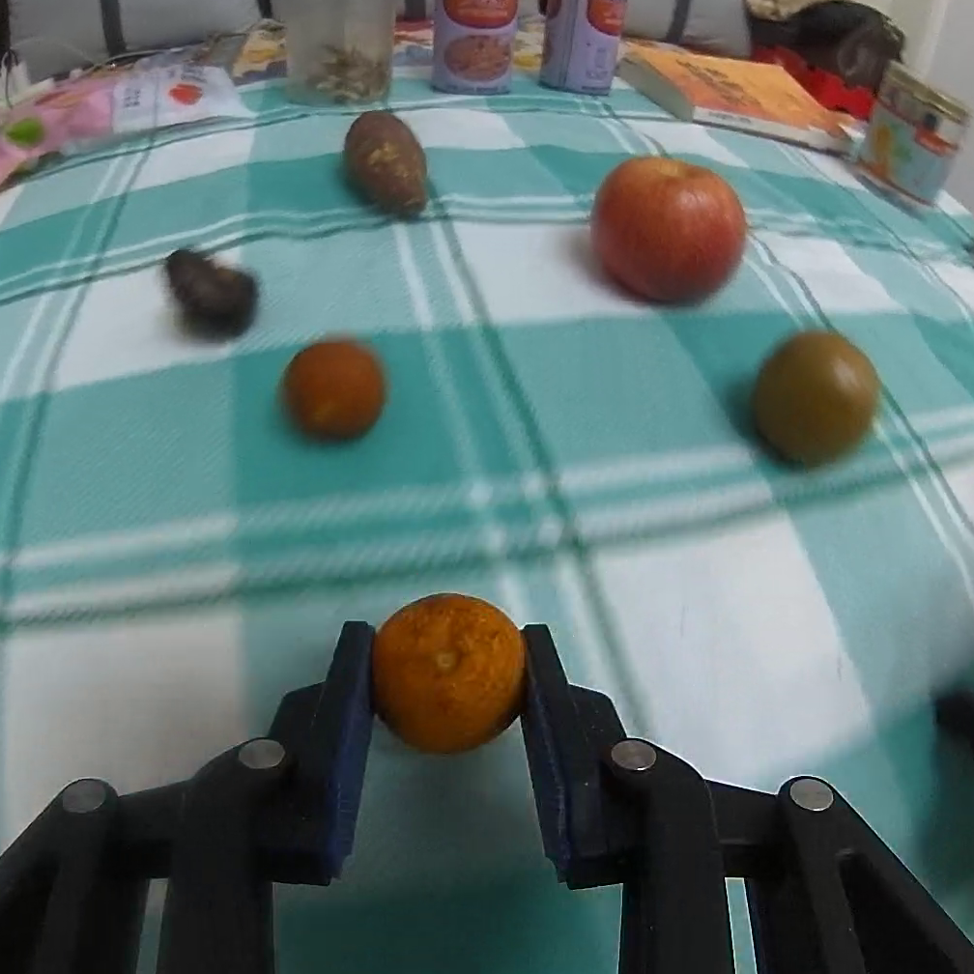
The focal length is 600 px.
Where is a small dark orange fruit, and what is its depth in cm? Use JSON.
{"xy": [446, 657], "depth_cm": 10.0}
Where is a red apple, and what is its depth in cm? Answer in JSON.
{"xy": [667, 225], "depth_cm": 20.2}
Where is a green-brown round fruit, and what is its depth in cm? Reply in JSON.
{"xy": [816, 390], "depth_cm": 16.3}
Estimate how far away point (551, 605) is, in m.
0.154
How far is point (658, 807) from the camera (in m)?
0.063
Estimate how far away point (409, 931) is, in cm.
10.5
